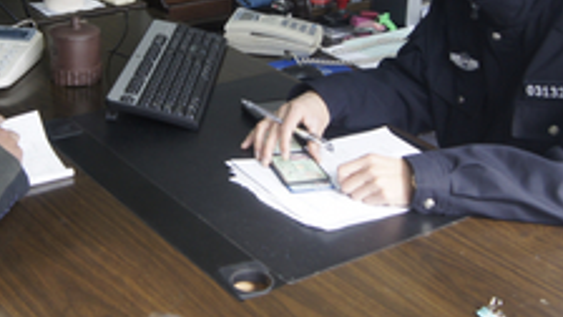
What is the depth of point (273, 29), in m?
2.276
